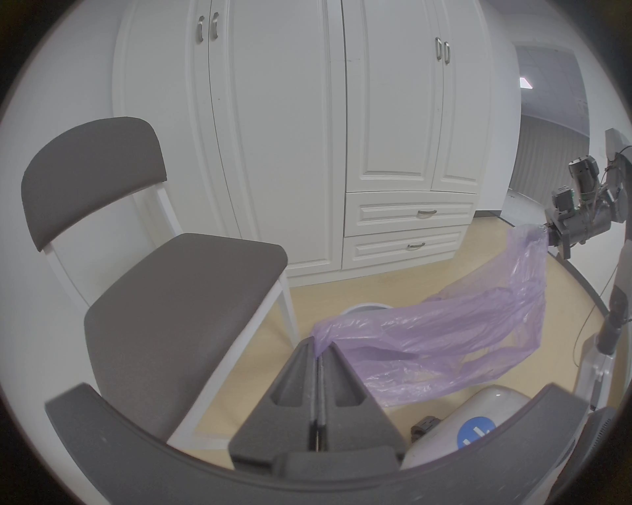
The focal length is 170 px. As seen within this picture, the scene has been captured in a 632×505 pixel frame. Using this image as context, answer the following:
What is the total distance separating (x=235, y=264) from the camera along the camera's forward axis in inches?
11.26

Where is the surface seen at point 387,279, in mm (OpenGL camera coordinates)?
(373, -140, -836)

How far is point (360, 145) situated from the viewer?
493 millimetres

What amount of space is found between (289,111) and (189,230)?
0.546 m

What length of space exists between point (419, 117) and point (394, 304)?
76.9cm

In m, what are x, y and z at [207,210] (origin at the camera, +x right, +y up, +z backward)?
(-0.382, 0.150, -0.530)

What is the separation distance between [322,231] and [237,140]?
1.419 ft

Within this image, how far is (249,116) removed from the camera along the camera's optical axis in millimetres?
392

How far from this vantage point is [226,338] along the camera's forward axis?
0.178 m

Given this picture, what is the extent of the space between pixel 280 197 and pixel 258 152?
0.542 feet

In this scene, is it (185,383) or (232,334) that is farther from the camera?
(232,334)

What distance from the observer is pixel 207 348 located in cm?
15.7

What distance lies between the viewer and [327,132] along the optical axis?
458 millimetres

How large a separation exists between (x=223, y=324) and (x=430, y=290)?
35.44 inches

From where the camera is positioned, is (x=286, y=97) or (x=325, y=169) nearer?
(x=286, y=97)

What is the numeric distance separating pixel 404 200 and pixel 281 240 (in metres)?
0.521

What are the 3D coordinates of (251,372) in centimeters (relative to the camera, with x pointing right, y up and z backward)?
(-22.2, -41.4, -49.5)

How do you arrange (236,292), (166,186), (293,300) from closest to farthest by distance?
(236,292)
(166,186)
(293,300)

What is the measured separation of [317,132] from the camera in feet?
1.491

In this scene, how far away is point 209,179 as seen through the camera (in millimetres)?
474

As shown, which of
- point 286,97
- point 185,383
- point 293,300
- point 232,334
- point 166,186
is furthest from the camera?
point 293,300

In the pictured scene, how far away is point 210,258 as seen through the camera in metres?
0.305

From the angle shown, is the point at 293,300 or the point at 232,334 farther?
the point at 293,300
